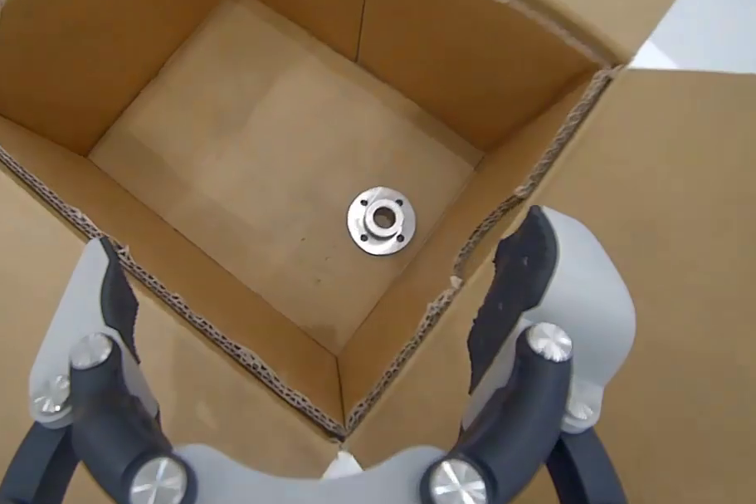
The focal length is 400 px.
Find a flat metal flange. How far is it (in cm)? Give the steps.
Pixel: (380, 220)
Edges: (346, 222), (415, 222)
Apparent span = 415 - 346 = 69 px
Real span ≈ 5.8 cm
Depth = focal length * real span / apparent span = 400 * 5.8 / 69 = 33.6 cm
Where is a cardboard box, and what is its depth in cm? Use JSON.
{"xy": [455, 41], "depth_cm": 25.3}
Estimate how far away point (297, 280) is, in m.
0.338
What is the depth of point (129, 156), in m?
0.355
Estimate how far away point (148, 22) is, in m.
0.312
